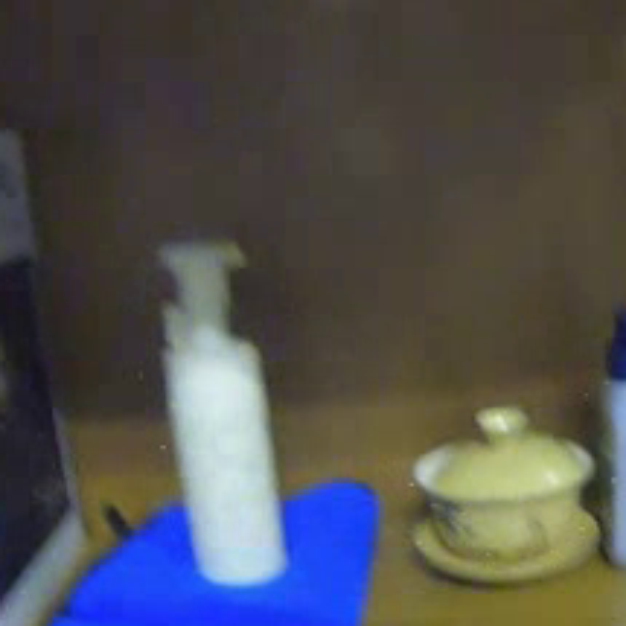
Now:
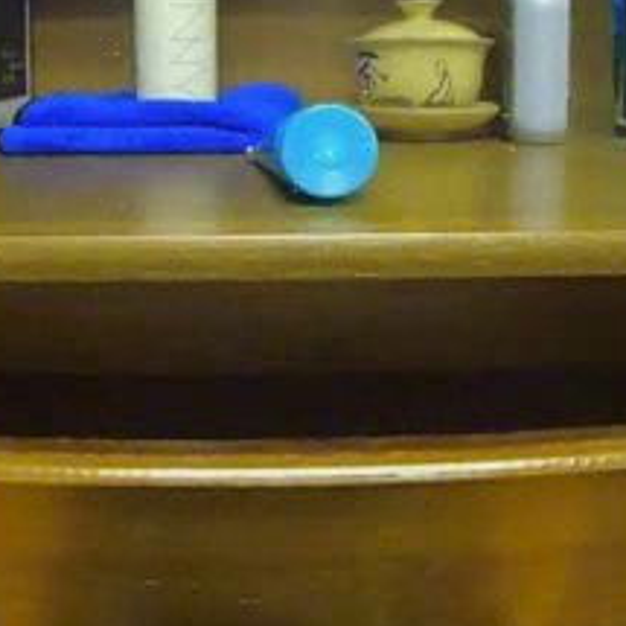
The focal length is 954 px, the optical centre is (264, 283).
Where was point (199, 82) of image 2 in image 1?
[262, 549]
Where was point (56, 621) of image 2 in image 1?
out of view
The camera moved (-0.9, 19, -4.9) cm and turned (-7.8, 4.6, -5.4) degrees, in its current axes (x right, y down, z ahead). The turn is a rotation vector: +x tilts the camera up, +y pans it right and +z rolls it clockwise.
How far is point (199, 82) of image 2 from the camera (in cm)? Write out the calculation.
Same point in image 1: (262, 549)
Lens distortion: too large to triangulate
Estimated depth ≈ 47.5 cm
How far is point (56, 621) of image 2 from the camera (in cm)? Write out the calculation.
Same point in image 1: out of view, so can't triangulate
Estimated depth ≈ 13.6 cm
